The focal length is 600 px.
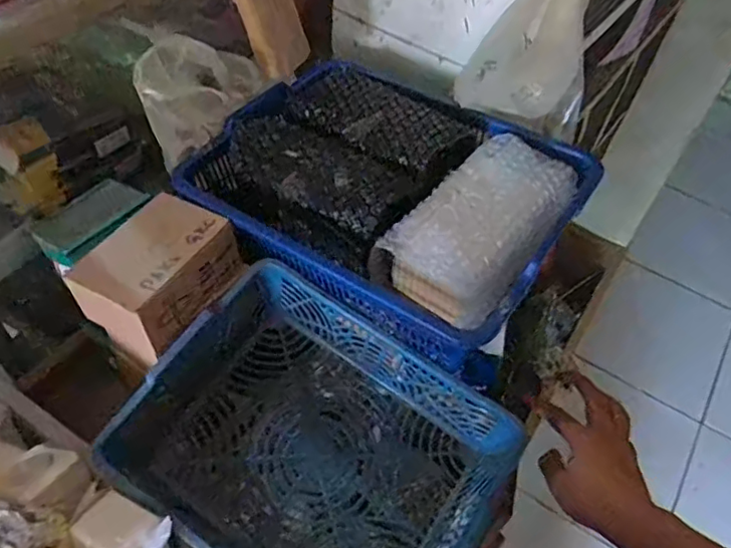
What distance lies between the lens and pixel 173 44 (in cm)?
57.0

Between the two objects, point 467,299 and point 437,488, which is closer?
point 467,299

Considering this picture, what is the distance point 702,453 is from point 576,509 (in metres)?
1.19

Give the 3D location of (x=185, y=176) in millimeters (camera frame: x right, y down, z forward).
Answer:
(-172, -93, 573)

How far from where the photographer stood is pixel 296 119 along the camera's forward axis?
1.981 feet

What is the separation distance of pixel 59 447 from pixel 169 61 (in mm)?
365

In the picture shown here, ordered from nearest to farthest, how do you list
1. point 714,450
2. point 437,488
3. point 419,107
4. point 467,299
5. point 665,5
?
point 467,299, point 437,488, point 419,107, point 665,5, point 714,450

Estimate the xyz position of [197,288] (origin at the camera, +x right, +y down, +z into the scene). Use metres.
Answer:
(-0.145, 0.013, 0.519)

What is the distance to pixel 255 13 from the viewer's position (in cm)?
55.7

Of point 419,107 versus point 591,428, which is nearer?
point 591,428

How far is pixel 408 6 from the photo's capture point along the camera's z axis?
0.67 metres

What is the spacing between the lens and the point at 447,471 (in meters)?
0.56

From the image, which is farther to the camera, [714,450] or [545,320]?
[714,450]

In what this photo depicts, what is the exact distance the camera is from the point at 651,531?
0.46m

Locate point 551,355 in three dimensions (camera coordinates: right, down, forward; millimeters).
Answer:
(190, 83, 609)

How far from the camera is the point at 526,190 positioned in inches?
21.34

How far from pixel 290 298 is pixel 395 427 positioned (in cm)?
15.9

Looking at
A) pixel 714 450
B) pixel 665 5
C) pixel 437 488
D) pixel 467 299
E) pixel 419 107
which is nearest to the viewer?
pixel 467 299

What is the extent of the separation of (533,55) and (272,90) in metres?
0.27

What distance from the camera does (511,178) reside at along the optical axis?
1.807 ft

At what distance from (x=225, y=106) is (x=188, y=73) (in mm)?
53

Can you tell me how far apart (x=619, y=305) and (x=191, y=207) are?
1477 mm

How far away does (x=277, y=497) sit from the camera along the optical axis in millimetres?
538
